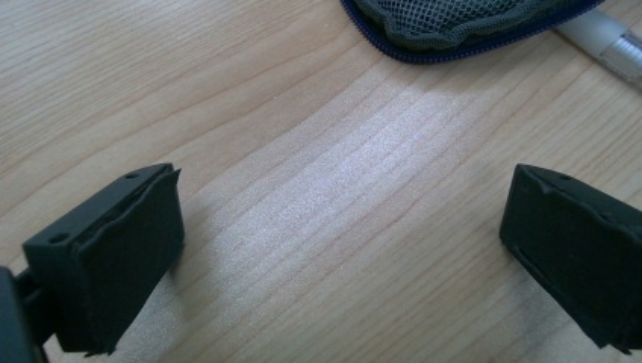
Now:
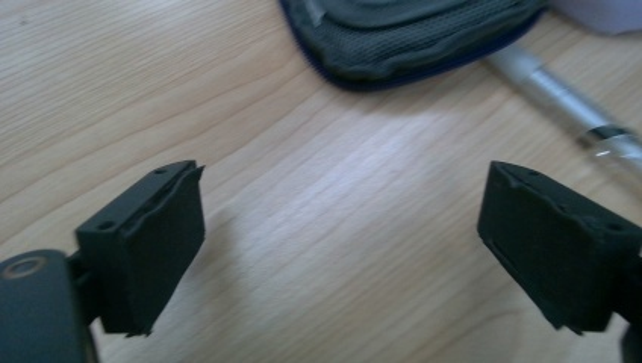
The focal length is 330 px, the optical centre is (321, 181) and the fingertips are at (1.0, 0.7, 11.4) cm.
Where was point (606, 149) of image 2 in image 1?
out of view
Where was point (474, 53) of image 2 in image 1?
[551, 19]
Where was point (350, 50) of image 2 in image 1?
[416, 16]
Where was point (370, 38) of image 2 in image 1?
[439, 2]
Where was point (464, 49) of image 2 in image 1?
[542, 13]
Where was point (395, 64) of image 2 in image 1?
[468, 30]
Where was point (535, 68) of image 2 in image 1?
[620, 35]
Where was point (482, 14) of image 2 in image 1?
out of view
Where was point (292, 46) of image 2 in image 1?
[346, 15]
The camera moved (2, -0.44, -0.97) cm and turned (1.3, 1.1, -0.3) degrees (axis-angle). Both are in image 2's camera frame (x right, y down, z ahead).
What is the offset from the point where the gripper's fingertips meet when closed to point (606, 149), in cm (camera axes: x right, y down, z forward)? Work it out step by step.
Match in image 1: out of view, so can't triangulate
Depth by eye ≈ 12.1 cm
Right of the camera ≈ 10.6 cm
Down from the camera ≈ -1.2 cm
From the fingertips = (right, down, depth) − fingertips = (10.6, -1.2, 12.1) − (1.0, 0.7, 11.4) = (9.6, -1.9, 0.7) cm
Between the fingers? no
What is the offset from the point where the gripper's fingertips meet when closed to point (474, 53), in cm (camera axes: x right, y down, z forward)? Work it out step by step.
Match in image 1: (551, 19)
Lens distortion: small
Without the rotation = (551, 19) rotated by (-1.3, -1.1, 0.3) degrees = (540, 31)
Shift in x = 540 − 474 = 66 px
Pixels from centre = 540 − 321 = 219 px
Depth = (focal length × move right − pixels from centre × move ahead) / shift = (330 × 2 − 219 × (-0.97)) / 66 = (660 − (-212.43)) / 66 = 872.43 / 66 = 13.2 cm
Right of the camera = (x − centre x) × depth / focal length = (474 − 321) × 13.2 / 330 = 6.1 cm
Down from the camera = (y − centre y) × depth / focal length = (53 − 181) × 13.2 / 330 = -5.1 cm
From the fingertips = (right, down, depth) − fingertips = (6.1, -5.1, 13.2) − (1.0, 0.7, 11.4) = (5.1, -5.8, 1.8) cm
Between the fingers? no
